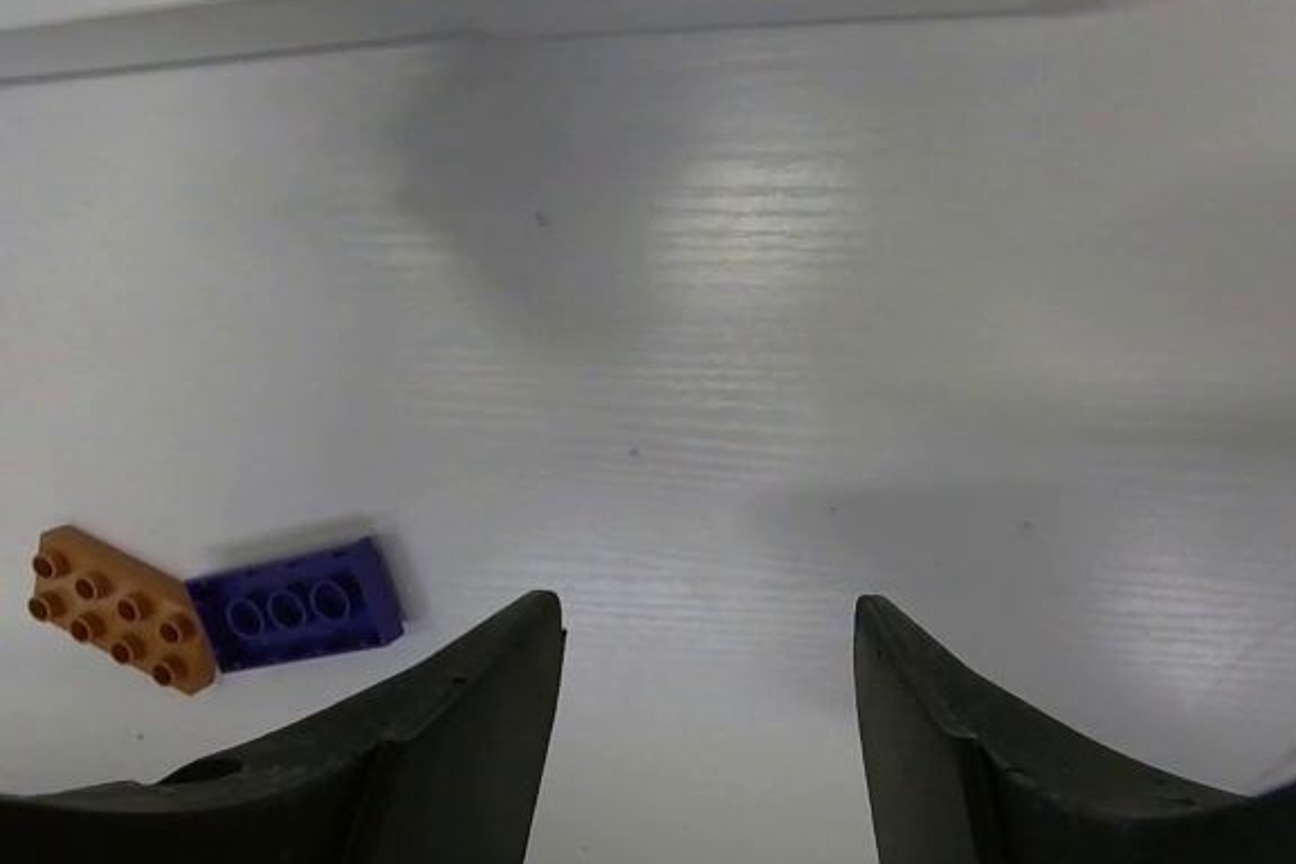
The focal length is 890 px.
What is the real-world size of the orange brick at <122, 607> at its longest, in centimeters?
6.6 centimeters or so.
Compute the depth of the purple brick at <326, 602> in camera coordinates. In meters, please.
Roughly 0.259 meters from the viewpoint.
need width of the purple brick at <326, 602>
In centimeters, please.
Probably around 3.0 centimeters.
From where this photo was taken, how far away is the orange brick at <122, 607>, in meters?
Depth: 0.275 meters.
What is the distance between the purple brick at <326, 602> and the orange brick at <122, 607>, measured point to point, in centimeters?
Somewhere around 7.4 centimeters.
